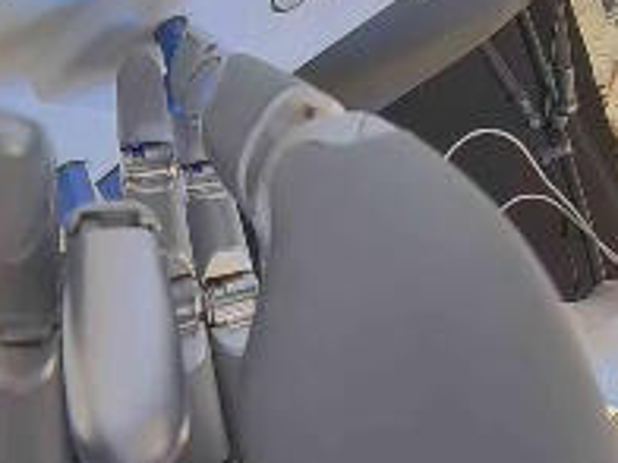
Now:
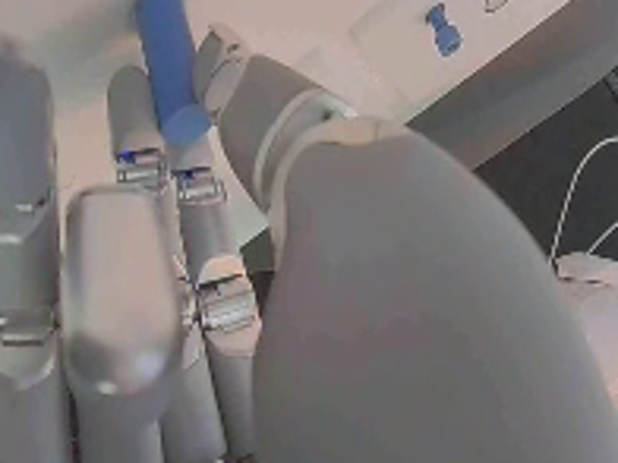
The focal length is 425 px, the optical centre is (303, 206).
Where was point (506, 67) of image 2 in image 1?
[343, 56]
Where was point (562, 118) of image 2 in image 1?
[429, 86]
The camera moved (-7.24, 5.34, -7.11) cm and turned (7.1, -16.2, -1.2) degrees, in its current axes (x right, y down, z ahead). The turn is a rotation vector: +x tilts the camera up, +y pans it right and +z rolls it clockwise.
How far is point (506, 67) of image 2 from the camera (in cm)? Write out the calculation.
In image 1: (343, 56)
Lens distortion: too large to triangulate
Depth by eye ≈ 35.3 cm
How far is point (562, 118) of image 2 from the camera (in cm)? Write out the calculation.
In image 1: (429, 86)
Lens distortion: too large to triangulate
Depth by eye ≈ 66.3 cm
